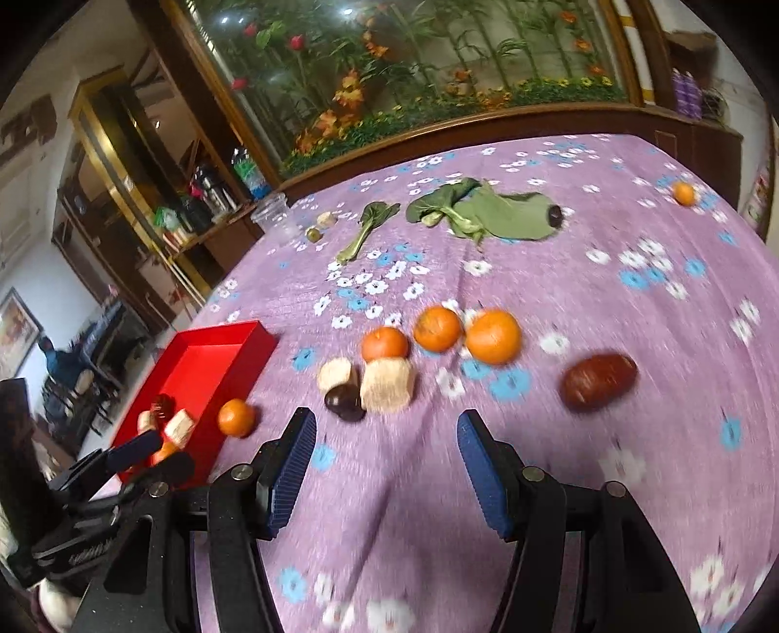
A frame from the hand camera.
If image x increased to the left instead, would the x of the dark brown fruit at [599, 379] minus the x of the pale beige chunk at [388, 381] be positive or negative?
negative
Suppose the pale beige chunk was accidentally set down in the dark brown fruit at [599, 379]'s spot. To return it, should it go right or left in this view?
left
